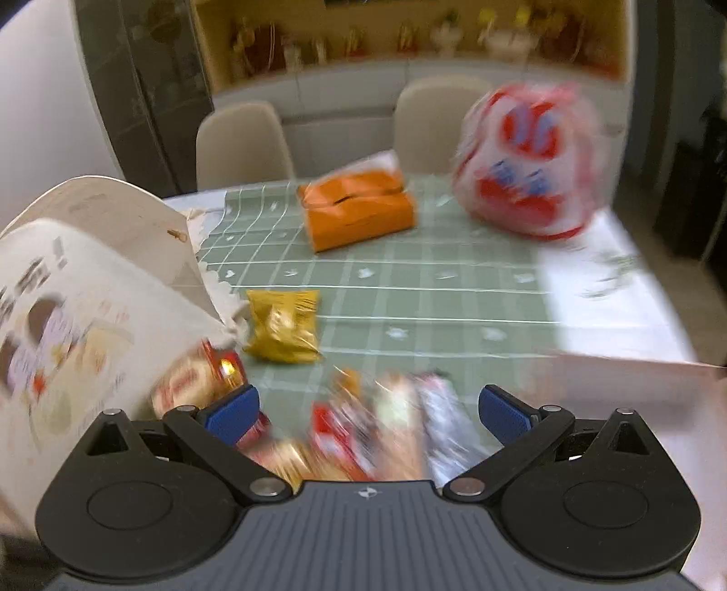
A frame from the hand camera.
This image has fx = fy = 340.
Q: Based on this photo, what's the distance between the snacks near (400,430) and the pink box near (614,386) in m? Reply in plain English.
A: 0.187 metres
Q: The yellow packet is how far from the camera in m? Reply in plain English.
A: I'd estimate 0.335 metres.
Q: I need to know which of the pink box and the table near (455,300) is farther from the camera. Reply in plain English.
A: The table, by depth.
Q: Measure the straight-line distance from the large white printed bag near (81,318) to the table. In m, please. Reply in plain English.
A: About 0.409 metres apart.
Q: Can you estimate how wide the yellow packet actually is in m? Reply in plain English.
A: Just about 0.071 metres.
